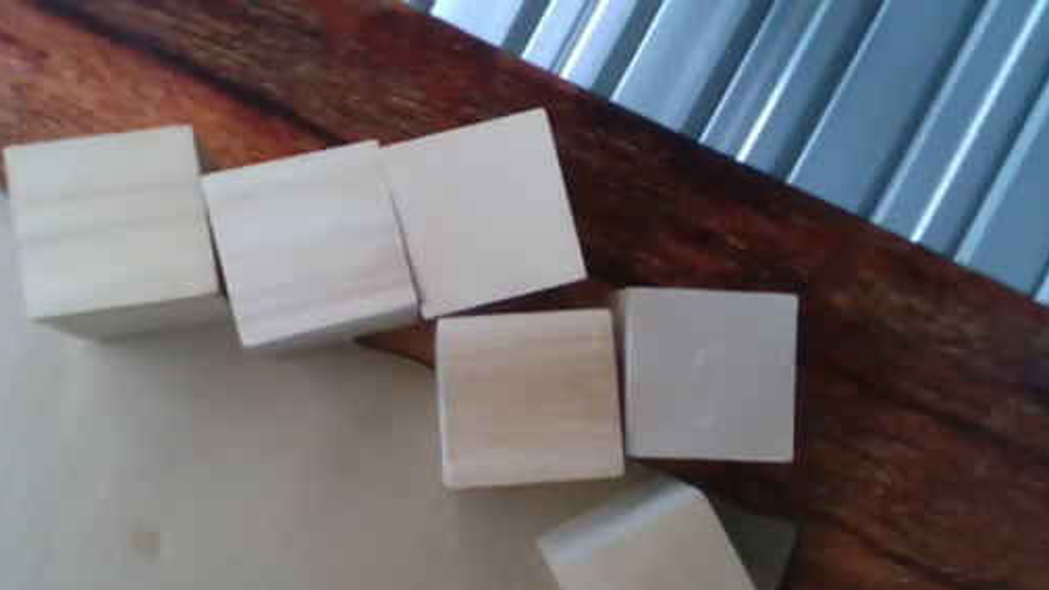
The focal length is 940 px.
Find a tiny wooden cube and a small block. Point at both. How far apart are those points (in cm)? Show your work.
Tiny wooden cube: at (526, 364), depth ~ 32.0 cm
Small block: at (476, 175), depth ~ 32.0 cm
Gap in the image plane ~ 6.7 cm
Depth gap = 32.0 - 32.0 = 0.0 cm
Distance = sqrt(gap in the image plane**2 + depth gap**2) = sqrt(6.7**2 + 0.0**2) = 6.7 cm
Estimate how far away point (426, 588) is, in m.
0.377
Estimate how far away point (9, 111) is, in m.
0.367
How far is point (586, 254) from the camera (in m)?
0.382
